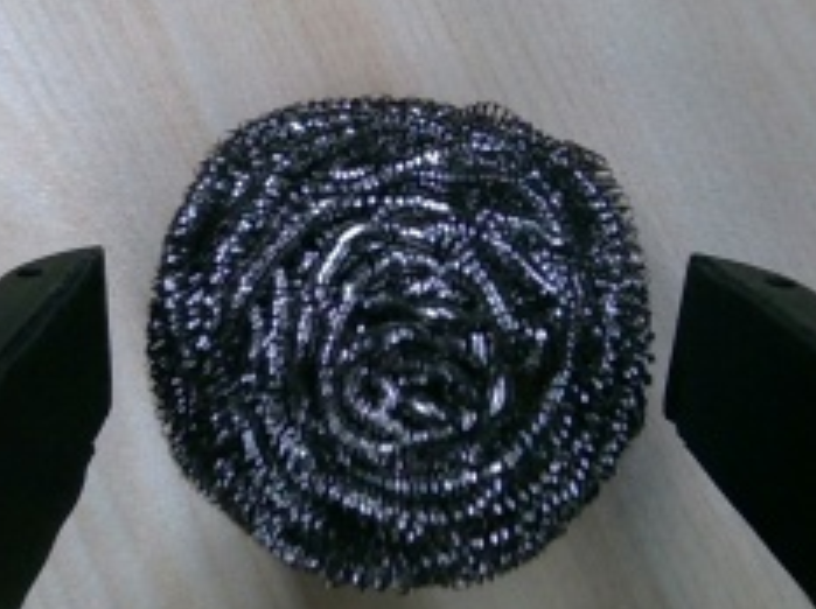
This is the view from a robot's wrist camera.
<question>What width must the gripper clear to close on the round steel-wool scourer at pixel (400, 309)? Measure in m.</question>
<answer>Approximately 0.057 m.</answer>
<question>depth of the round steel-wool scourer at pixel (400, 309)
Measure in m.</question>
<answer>Approximately 0.082 m.</answer>
